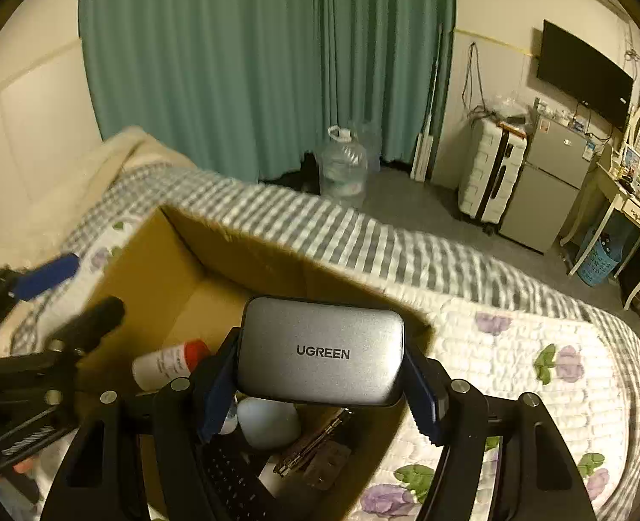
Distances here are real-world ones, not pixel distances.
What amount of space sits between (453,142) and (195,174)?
5.616ft

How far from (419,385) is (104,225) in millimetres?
488

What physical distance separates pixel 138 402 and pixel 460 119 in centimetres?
192.4

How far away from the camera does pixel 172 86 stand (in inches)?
32.23

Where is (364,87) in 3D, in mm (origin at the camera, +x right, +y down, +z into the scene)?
(323, -1270, 1627)

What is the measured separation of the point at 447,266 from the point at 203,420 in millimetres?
285

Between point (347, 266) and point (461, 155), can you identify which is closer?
point (347, 266)

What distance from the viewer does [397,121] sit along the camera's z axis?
1.672 meters

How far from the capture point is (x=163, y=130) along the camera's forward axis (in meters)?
0.904

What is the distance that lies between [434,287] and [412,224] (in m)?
1.315

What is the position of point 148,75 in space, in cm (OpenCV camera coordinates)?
(-68.9, -74.5, 69.3)

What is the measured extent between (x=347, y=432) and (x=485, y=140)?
4.678 feet

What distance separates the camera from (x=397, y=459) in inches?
6.61

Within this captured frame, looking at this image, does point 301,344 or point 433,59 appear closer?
point 301,344

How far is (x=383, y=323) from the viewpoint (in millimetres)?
97

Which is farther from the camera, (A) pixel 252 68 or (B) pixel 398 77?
(B) pixel 398 77

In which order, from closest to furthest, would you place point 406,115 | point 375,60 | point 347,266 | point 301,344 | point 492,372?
point 301,344 → point 492,372 → point 347,266 → point 375,60 → point 406,115

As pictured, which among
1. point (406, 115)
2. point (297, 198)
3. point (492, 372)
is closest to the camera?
point (492, 372)

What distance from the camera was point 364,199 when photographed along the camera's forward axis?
1.668m

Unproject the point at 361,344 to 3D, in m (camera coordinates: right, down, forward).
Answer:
(0.016, 0.031, 0.094)

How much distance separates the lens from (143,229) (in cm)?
17.4

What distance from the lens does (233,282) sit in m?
0.263

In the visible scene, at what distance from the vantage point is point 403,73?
1.419 meters
